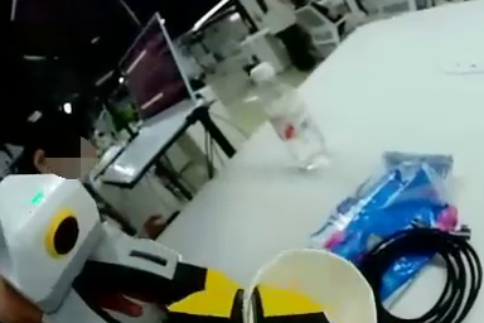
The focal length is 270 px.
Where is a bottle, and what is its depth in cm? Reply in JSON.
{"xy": [282, 104], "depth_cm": 36.8}
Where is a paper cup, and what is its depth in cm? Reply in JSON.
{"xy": [313, 273], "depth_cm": 11.6}
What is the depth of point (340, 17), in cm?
250.0
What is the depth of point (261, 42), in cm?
379.1
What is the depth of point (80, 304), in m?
0.123
